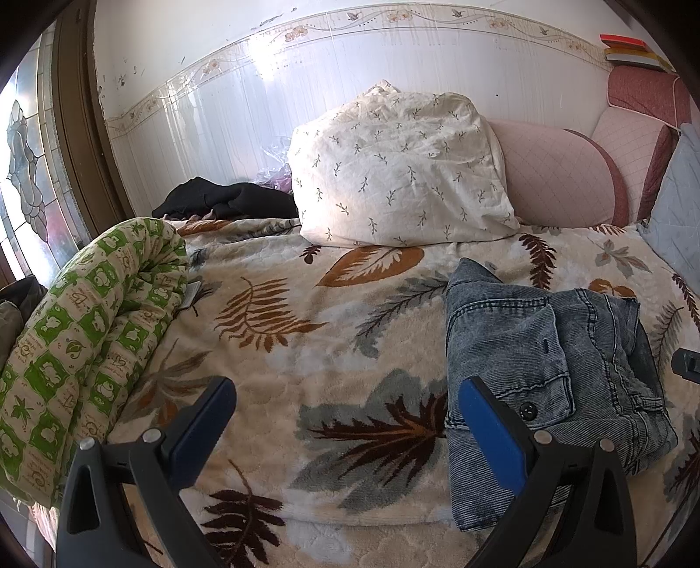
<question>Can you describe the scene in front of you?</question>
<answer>I see a bed or similar soft surface covered with a beige blanket that has a brown and grey leaf pattern. A folded piece of grey denim lies on the right, a green and cream rolled quilt is on the left, and a white fabric bundle with a small sprig print sits at the back near some pink padded cushions. Behind them is a pale wall with a decorative border, and a patterned glass panel lets in light on the left.</answer>
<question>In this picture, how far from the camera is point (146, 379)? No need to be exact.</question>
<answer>26 cm</answer>
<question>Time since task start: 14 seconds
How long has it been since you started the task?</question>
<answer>It has been 14 seconds since I started the task.</answer>
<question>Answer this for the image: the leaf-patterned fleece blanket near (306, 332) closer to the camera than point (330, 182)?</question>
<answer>Yes</answer>
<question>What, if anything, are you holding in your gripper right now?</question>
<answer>Nothing, the jaws are open.</answer>
